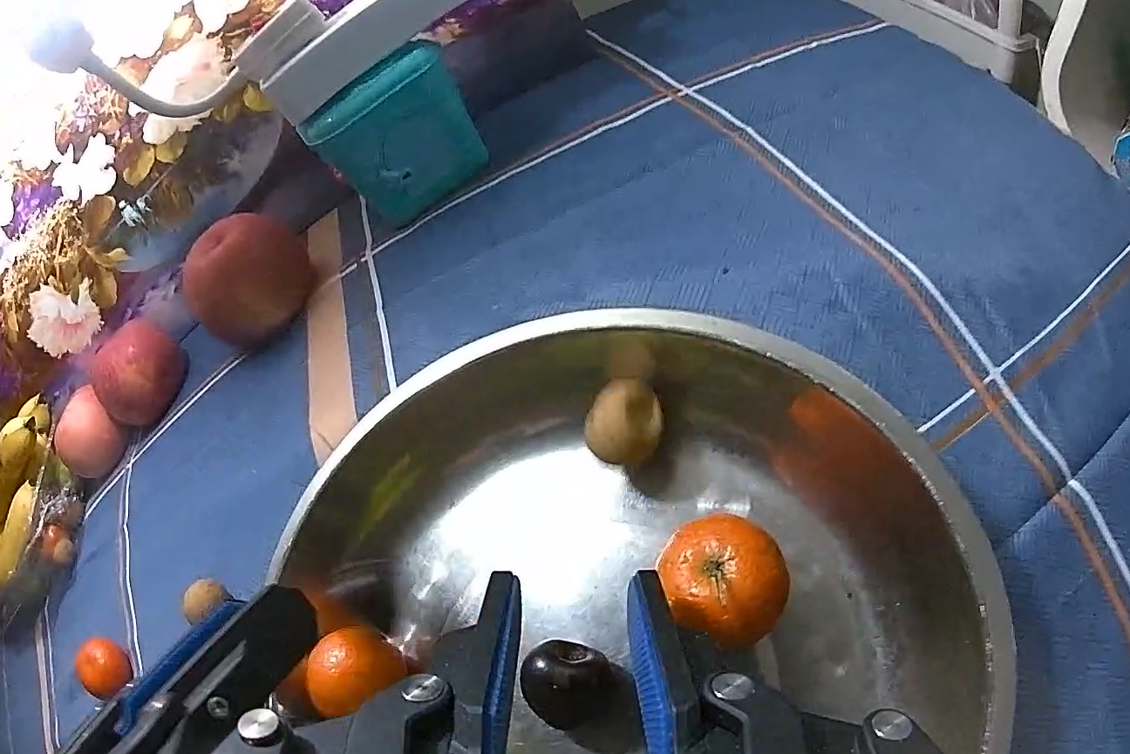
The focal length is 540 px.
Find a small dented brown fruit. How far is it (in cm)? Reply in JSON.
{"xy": [624, 419], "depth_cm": 15.6}
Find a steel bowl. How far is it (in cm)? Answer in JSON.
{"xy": [470, 474], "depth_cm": 18.6}
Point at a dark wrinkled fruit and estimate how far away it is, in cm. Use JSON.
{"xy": [567, 679], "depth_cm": 13.5}
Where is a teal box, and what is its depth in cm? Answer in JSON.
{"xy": [402, 135], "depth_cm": 22.6}
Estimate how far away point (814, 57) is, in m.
0.229
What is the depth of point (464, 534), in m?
0.184
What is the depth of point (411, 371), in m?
0.212
